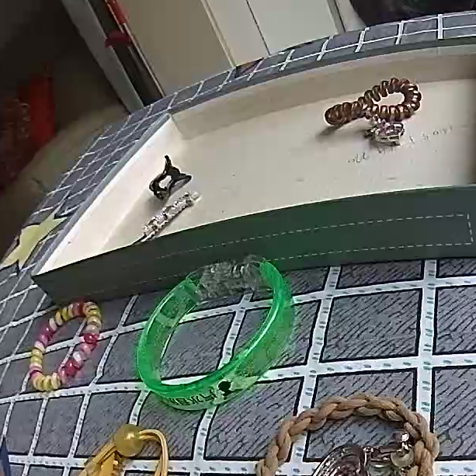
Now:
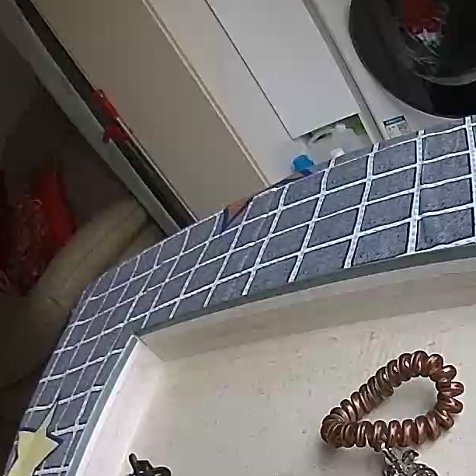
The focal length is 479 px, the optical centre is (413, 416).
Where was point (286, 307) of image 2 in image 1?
[300, 82]
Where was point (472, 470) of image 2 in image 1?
[423, 129]
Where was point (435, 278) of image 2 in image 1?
[408, 61]
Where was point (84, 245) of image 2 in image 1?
[71, 138]
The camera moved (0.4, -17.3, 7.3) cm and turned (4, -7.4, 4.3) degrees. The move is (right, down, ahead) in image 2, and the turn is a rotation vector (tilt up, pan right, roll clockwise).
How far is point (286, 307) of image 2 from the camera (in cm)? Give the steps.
Same point in image 1: (300, 82)
Lens distortion: too large to triangulate
Estimated depth ≈ 25.1 cm
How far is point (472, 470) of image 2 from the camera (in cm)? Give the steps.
Same point in image 1: (423, 129)
Lens distortion: too large to triangulate
Estimated depth ≈ 18.1 cm
